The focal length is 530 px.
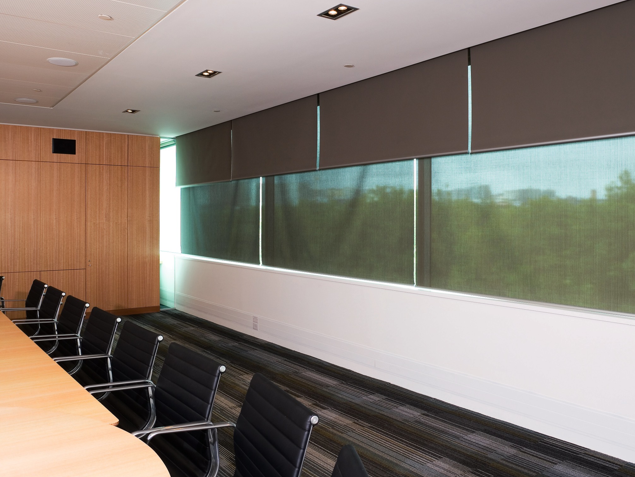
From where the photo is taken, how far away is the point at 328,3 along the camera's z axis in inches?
133

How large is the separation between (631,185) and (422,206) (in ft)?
5.76

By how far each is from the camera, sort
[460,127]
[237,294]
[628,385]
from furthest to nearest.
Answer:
[237,294] > [460,127] > [628,385]

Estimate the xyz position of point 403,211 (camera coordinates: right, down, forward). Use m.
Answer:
(0.81, -0.25, 5.02)

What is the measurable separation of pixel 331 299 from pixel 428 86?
243cm

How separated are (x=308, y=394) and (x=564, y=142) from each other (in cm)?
290

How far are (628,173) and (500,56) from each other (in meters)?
1.30

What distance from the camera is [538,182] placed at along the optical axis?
399 centimetres

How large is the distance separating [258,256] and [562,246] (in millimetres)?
4241

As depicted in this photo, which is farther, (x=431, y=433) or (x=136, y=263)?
(x=136, y=263)

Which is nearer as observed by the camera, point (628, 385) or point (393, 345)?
point (628, 385)

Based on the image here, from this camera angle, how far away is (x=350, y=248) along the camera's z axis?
18.6 ft

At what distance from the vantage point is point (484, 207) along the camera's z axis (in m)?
4.34

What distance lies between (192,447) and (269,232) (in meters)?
4.74

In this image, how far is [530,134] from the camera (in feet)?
12.8

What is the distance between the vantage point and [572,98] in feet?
12.0

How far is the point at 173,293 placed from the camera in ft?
30.6

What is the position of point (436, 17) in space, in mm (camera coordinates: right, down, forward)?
(810, -1506, 3626)

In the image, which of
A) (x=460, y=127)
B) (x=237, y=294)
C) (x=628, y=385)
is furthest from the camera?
(x=237, y=294)

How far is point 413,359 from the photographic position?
4833mm

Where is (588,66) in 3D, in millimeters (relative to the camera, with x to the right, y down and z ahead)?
(1818, -1149, 3579)

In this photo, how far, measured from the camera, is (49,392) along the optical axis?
242 centimetres

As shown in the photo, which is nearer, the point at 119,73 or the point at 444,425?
the point at 444,425
